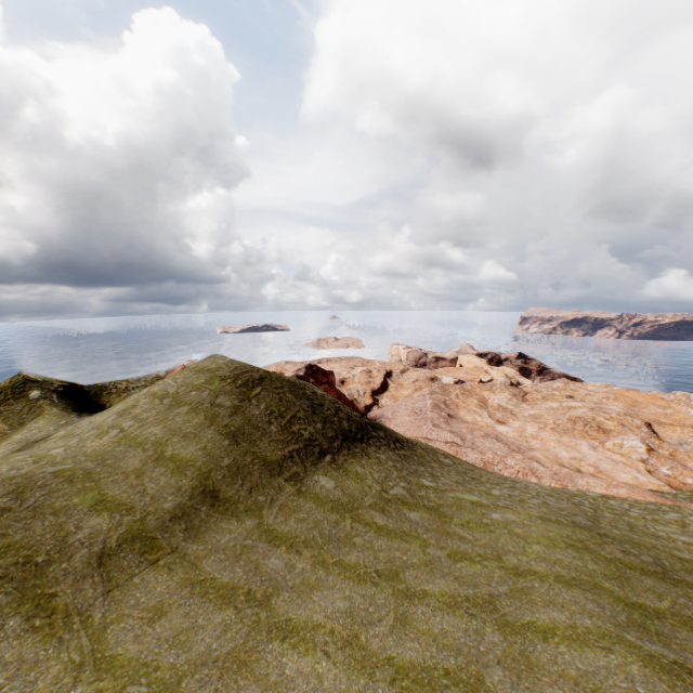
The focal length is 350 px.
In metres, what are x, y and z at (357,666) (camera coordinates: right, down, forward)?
(0.27, 7.48, 8.10)

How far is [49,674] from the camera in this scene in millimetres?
7961

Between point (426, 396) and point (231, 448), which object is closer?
point (231, 448)

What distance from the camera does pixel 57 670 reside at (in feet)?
26.4

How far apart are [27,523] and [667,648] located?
19.1 meters

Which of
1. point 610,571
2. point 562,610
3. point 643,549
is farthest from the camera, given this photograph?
point 643,549

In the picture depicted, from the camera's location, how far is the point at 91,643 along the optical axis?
8.77 meters

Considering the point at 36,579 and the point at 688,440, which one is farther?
the point at 688,440

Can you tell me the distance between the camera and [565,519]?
695 inches

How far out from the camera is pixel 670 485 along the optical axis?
29.6 metres

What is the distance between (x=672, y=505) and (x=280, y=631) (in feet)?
91.1

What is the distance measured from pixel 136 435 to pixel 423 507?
14879 mm

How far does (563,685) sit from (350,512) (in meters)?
9.34

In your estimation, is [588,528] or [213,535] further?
[588,528]

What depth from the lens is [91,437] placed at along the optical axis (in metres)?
18.1

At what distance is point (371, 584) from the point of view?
36.9 feet

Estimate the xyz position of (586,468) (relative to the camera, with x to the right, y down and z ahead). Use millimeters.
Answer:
(21155, 10745, 30562)

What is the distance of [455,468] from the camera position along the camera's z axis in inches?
1056

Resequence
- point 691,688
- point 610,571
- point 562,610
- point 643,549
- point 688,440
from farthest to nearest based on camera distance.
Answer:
point 688,440 > point 643,549 > point 610,571 > point 562,610 > point 691,688

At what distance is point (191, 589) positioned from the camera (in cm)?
1065

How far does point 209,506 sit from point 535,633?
11.9 m

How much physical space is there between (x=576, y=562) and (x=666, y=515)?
1379 centimetres

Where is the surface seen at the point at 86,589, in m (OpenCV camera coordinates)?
(-7.72, 7.20, 10.27)
